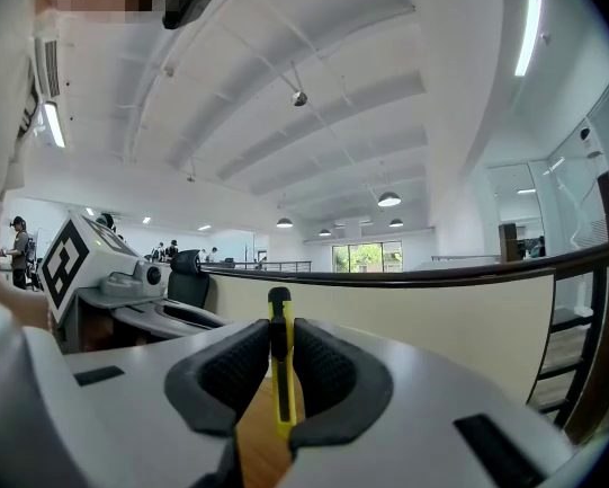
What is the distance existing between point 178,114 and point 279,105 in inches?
71.71

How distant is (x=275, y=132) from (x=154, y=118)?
236.4cm

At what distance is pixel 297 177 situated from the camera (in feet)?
15.46

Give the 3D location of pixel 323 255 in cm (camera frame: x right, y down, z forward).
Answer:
(67.9, 39.9, 602.6)

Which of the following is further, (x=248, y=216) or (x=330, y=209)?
(x=330, y=209)

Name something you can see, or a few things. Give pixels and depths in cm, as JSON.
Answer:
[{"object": "knife", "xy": [279, 369], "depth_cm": 10.0}]

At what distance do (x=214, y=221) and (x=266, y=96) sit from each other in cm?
376.8

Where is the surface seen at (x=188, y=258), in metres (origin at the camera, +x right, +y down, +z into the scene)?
(-0.756, 0.105, 0.966)

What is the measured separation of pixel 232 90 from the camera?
1.89 m

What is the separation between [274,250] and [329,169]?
9.937 ft

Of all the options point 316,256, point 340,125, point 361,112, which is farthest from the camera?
point 316,256

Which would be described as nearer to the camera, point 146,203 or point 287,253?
point 146,203

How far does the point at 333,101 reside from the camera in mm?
2436

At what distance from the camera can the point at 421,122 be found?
271.9cm

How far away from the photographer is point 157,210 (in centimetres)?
364.5

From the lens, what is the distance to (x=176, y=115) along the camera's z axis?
2008mm

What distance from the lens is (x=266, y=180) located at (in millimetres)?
4906

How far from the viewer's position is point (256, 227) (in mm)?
5363
